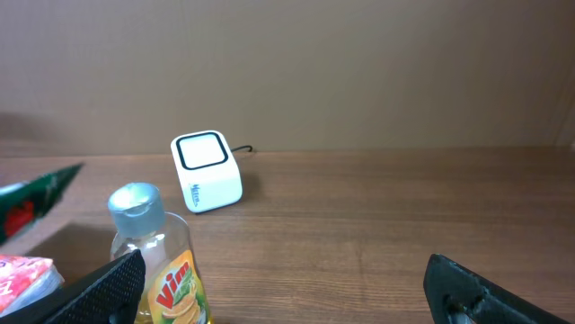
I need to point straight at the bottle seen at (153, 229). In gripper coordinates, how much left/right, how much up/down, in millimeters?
left 86 mm / down 47 mm

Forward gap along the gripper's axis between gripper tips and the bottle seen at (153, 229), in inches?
around 3.2 in

